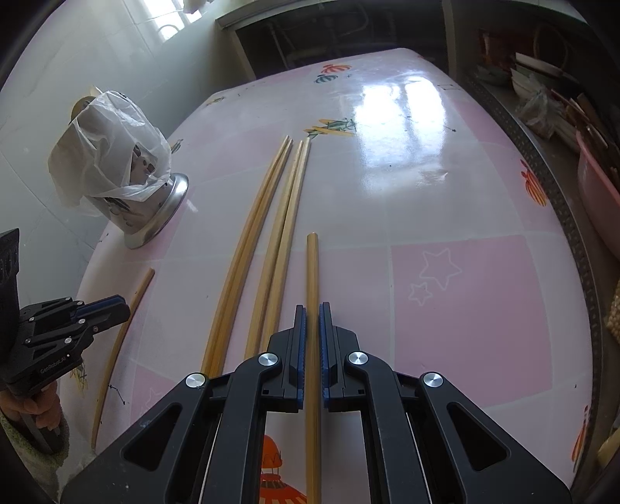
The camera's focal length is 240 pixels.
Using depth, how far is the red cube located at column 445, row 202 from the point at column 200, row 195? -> I can't tell, because I don't see any red cube.
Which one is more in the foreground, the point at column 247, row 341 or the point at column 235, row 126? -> The closer one is the point at column 247, row 341.
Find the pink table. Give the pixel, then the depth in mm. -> column 465, row 194, 142 millimeters
